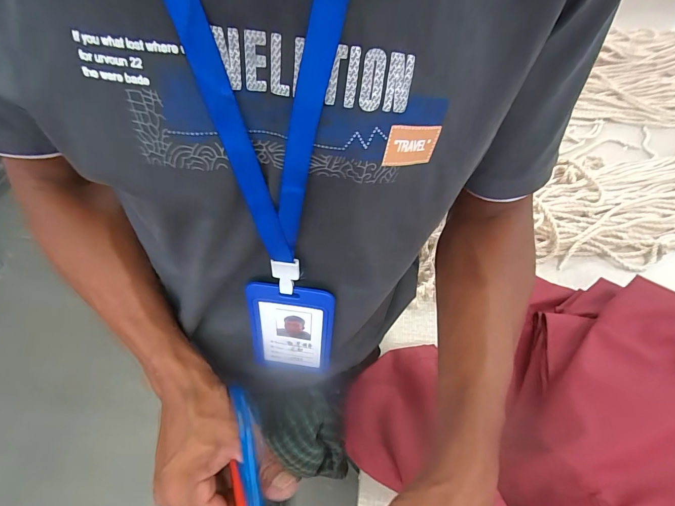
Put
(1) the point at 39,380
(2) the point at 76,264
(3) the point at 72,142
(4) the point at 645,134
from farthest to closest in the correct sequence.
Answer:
(1) the point at 39,380, (4) the point at 645,134, (2) the point at 76,264, (3) the point at 72,142

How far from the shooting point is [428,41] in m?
0.164

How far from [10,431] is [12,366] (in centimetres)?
26.3

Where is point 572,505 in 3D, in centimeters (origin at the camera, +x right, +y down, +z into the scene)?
(20.7, 22.2, 31.6)

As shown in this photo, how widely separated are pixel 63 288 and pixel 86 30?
6.361 ft

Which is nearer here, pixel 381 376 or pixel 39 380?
pixel 381 376

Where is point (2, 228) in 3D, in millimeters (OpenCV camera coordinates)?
(-1662, -121, 1750)

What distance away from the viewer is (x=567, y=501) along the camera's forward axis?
12.52 inches

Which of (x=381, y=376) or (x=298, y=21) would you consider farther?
(x=381, y=376)

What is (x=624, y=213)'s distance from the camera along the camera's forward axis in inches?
23.72

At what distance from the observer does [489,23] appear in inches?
6.82

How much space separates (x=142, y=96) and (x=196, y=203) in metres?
0.059

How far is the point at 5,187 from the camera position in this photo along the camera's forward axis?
197.5 cm

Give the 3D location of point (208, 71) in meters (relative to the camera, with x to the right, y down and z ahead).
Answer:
(-0.056, -0.079, 0.155)

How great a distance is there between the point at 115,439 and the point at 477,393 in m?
1.538

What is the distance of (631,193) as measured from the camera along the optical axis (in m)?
0.608

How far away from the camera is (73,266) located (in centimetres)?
30.2

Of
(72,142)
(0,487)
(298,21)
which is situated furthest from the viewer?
(0,487)

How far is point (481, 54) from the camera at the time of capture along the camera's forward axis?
18.0 cm

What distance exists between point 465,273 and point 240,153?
8.22 inches

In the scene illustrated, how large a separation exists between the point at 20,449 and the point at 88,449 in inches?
9.70

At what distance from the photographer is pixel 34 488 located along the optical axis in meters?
1.273
